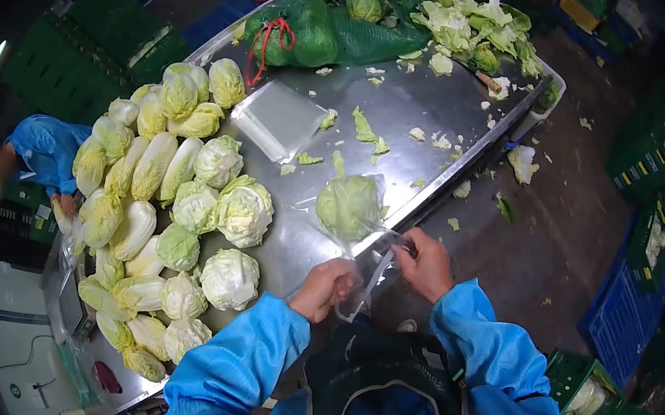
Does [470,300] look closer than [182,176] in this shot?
Yes

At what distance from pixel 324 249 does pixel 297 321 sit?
10.07 inches

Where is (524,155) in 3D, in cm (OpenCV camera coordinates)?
(114.5, -32.0, 119.1)

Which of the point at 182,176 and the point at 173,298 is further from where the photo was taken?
the point at 182,176

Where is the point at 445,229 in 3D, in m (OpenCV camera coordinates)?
(0.590, 0.111, 1.239)

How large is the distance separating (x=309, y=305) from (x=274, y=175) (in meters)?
0.401

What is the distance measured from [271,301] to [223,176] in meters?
0.368

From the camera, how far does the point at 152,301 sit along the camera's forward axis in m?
0.513

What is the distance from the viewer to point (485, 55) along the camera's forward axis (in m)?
0.616

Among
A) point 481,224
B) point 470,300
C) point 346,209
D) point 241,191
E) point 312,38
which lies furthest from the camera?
point 481,224

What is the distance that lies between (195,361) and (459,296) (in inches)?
14.72

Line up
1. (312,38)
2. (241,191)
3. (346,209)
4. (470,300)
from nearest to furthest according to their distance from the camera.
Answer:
(470,300)
(346,209)
(241,191)
(312,38)

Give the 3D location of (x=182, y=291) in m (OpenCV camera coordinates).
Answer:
(-0.356, 0.196, 0.506)

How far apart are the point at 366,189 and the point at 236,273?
30.7cm

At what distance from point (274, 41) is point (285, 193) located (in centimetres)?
46.6

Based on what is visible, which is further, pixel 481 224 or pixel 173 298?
pixel 481 224

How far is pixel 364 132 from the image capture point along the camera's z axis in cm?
61.9

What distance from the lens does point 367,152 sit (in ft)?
1.989

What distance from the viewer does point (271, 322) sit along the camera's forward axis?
32.0cm

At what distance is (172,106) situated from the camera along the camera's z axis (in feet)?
1.949

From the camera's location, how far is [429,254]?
1.085 ft

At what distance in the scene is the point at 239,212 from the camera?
1.671ft

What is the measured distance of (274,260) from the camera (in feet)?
1.925
